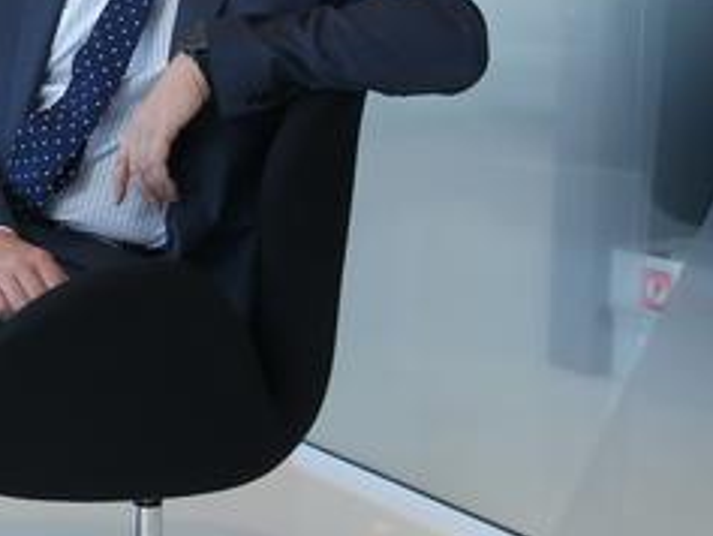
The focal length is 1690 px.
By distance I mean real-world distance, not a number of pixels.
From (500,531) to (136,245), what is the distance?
1.12 m

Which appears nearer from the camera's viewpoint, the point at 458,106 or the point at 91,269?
the point at 91,269

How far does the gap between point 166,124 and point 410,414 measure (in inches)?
55.7

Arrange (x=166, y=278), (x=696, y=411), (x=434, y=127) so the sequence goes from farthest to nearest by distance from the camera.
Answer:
1. (x=434, y=127)
2. (x=696, y=411)
3. (x=166, y=278)

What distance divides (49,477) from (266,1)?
0.64m

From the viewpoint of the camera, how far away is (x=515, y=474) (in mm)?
3036

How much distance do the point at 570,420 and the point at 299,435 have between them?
927 mm

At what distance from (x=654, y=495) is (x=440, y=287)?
63 cm

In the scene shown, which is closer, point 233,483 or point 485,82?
point 233,483

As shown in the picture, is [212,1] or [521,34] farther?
[521,34]

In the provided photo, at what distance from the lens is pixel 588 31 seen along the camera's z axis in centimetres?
286

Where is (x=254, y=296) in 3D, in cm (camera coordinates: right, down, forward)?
(-12, 3, 207)

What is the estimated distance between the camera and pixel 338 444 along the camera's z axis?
3.44 metres

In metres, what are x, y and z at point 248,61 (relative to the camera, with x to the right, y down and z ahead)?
(-0.13, -0.24, 1.98)

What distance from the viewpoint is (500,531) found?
3037 millimetres

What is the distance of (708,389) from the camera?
2681 millimetres

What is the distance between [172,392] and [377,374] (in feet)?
4.65

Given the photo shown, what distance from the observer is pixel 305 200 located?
6.62 feet

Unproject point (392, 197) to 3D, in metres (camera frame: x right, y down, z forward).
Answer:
(0.07, -0.14, 3.32)

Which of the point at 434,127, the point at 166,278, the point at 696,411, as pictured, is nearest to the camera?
the point at 166,278

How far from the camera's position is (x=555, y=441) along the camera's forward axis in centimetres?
296

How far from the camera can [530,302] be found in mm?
3033

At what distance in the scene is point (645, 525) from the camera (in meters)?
2.80
